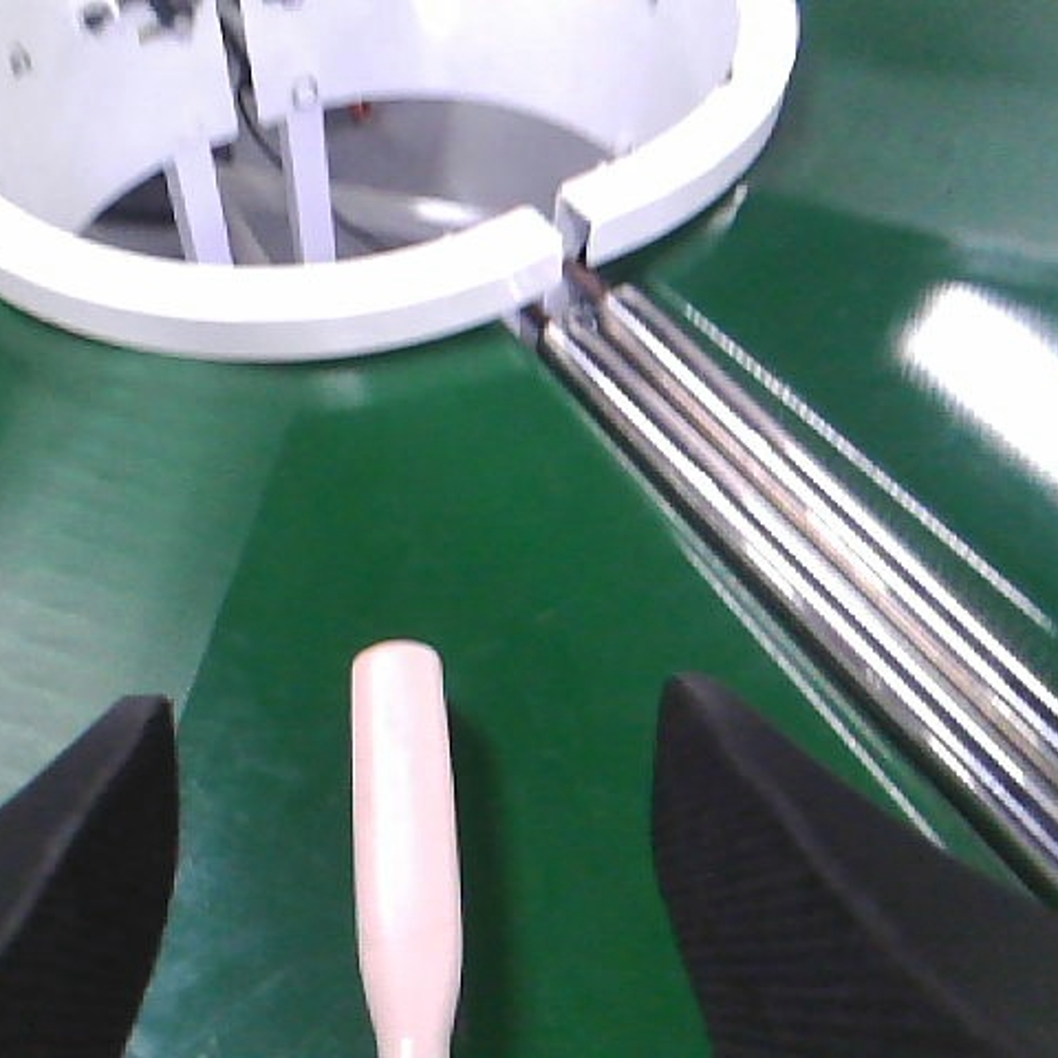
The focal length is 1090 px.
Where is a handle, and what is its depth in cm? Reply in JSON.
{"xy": [404, 816], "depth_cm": 40.1}
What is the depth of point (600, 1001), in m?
0.415
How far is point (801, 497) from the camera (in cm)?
56.8
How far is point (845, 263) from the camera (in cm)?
68.2
